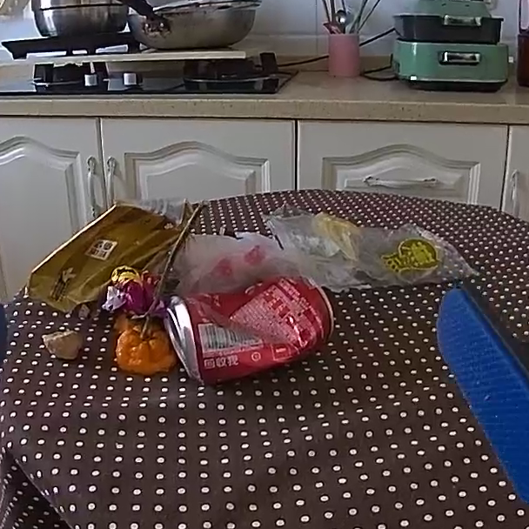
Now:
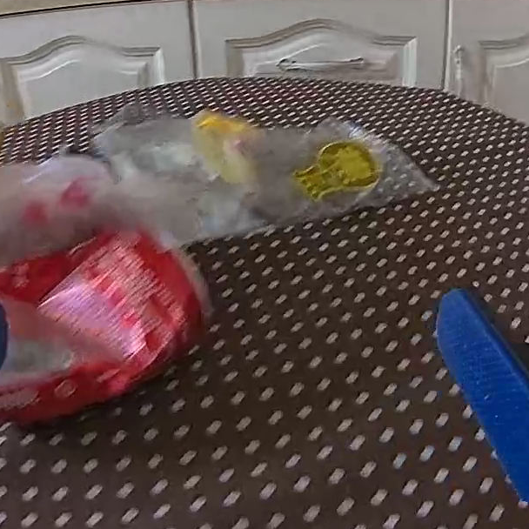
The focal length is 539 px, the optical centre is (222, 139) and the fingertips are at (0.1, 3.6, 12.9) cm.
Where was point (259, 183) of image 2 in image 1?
[361, 260]
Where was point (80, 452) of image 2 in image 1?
[252, 400]
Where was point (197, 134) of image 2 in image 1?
[323, 227]
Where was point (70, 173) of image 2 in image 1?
[253, 241]
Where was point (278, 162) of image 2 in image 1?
[371, 249]
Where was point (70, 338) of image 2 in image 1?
[255, 332]
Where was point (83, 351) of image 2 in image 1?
[264, 338]
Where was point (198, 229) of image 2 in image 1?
[327, 281]
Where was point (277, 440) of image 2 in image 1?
[369, 399]
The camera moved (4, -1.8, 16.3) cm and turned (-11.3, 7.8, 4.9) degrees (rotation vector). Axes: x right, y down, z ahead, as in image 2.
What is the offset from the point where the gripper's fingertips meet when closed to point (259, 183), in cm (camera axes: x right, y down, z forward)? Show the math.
Same point in image 1: (361, 260)
Lens distortion: too large to triangulate
Depth by eye: about 28.5 cm
Right of the camera = (x - centre x) * depth / focal length = (259 - 222) * 28.5 / 539 = 2.0 cm
Down from the camera = (y - centre y) * depth / focal length = (183 - 139) * 28.5 / 539 = 2.3 cm
Offset = (right, down, depth) - fingertips = (2.0, 2.3, 28.5) - (0.1, 3.6, 12.9) = (1.9, -1.3, 15.6) cm
Between the fingers? no
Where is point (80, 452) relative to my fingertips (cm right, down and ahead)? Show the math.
Same point in image 1: (252, 400)
Lens distortion: too large to triangulate
Depth by eye: about 17.2 cm
Right of the camera: about -5.3 cm
Down from the camera: about 11.8 cm
Offset = (right, down, depth) - fingertips = (-5.3, 11.8, 17.2) - (0.1, 3.6, 12.9) = (-5.4, 8.2, 4.3) cm
Between the fingers? no
